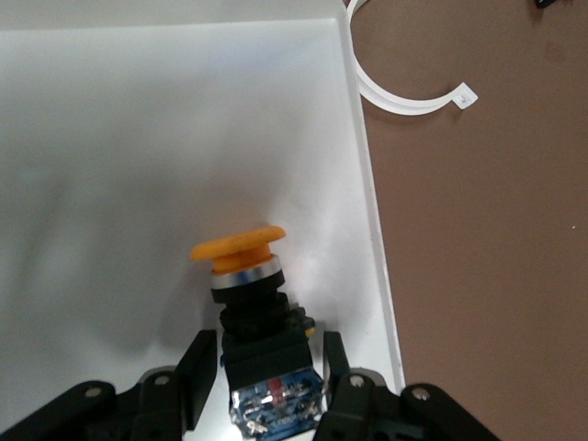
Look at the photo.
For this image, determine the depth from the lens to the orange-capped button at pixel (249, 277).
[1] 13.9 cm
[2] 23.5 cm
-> 1
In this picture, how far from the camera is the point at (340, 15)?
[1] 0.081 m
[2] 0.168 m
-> 2
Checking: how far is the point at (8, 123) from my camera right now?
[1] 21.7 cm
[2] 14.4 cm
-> 2
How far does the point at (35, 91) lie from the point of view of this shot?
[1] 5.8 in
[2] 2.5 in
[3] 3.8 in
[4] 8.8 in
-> 1
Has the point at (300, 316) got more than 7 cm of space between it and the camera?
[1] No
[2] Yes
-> 2
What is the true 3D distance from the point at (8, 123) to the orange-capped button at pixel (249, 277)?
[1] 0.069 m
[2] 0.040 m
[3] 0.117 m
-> 3
